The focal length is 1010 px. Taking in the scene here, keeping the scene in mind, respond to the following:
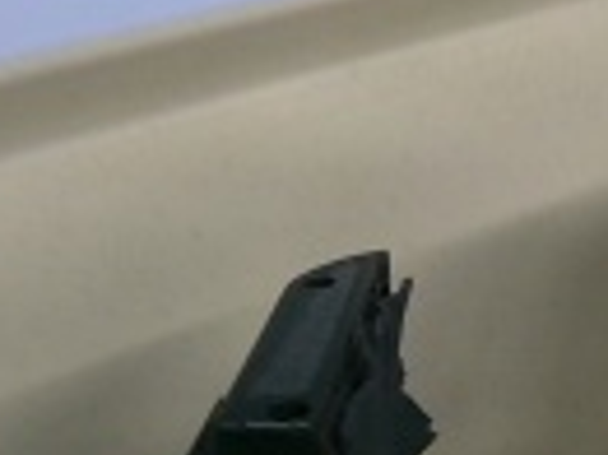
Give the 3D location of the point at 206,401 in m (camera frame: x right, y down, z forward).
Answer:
(-0.013, 0.024, 0.139)

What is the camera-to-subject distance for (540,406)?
0.147 metres

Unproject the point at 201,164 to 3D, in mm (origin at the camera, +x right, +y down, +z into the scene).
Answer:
(-14, -9, 156)

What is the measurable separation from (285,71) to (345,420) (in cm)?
9.1

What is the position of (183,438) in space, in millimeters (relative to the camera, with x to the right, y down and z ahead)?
(-15, 28, 137)

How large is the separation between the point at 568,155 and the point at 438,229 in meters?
0.029

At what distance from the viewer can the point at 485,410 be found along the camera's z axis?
0.145 m

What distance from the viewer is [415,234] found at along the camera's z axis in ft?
0.515

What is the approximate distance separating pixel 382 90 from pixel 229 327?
1.95 inches

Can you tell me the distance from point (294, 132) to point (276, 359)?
0.263 ft

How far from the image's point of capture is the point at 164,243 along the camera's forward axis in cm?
15.0

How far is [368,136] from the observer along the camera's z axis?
16.4 centimetres

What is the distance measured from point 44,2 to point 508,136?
77 mm

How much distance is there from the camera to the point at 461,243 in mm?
157

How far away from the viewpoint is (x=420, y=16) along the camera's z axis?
0.567ft

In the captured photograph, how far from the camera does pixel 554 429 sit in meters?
0.145

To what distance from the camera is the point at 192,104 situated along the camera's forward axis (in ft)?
0.527
